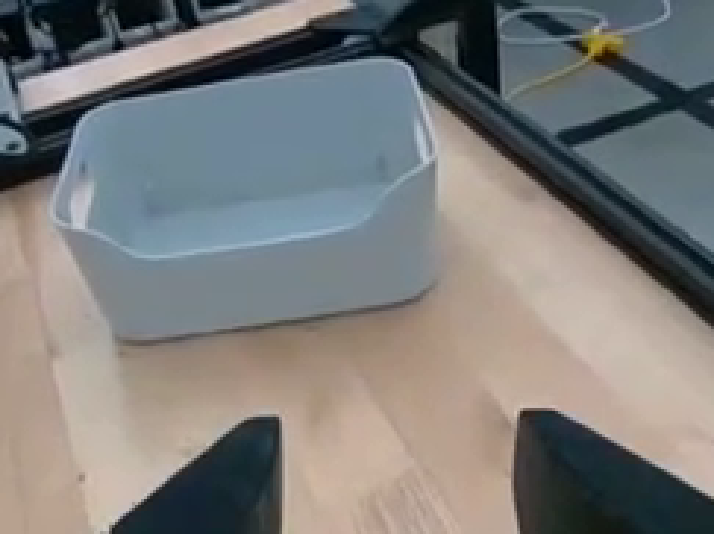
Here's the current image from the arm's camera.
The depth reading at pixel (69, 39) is 225 cm.
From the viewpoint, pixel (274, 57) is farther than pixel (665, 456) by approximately 35 cm.
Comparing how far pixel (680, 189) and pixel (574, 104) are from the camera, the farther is pixel (574, 104).
